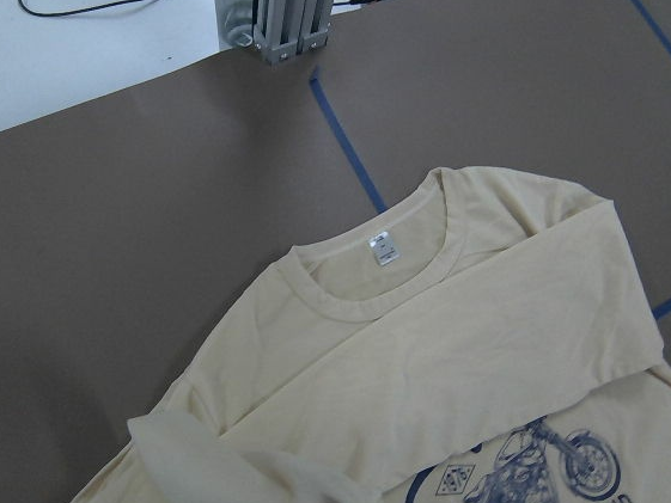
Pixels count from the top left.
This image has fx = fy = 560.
Operator: From where this photo was taken, how far away is the spot at pixel (407, 122)?
Robot: 0.542 meters
Operator: Who's closer to the camera, the spot at pixel (444, 57) or the spot at pixel (141, 169)?
Robot: the spot at pixel (141, 169)
Operator: Estimate depth: the spot at pixel (196, 231).
Robot: 0.472 meters
Operator: Depth reading at the spot at pixel (628, 312)?
Robot: 0.517 meters
